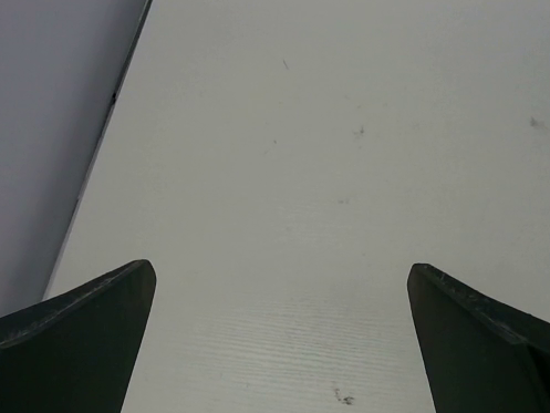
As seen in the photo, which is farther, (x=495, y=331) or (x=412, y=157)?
(x=412, y=157)

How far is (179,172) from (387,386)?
295 mm

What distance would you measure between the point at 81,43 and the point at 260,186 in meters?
0.279

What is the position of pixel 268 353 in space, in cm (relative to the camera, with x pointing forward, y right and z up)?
(37.3, -0.6, -12.8)

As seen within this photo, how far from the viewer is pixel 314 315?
0.385m

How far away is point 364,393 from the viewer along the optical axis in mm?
350

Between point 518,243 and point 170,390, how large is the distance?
34.5 centimetres

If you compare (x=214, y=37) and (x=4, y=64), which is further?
(x=214, y=37)

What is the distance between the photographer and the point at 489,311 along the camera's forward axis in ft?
0.309

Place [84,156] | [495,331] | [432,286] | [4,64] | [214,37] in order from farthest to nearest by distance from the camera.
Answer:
[214,37] > [84,156] > [4,64] > [432,286] > [495,331]

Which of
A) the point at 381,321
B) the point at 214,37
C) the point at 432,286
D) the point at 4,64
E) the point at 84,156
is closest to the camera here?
the point at 432,286

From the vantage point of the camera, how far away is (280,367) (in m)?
0.367

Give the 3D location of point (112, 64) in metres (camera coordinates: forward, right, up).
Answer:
(0.565, -0.207, 0.180)

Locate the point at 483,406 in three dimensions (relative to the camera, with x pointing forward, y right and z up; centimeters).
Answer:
(8.7, 4.4, -4.2)

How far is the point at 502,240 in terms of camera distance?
1.314 ft

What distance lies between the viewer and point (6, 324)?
0.091m

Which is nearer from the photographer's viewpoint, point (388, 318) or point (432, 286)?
point (432, 286)

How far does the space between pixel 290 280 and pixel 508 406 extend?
32.8cm

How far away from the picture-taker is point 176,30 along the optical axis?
1.874 ft

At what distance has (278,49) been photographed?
1.774 ft

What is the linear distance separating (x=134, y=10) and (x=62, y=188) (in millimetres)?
282

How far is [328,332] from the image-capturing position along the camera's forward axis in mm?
376

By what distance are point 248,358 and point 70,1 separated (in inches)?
16.92
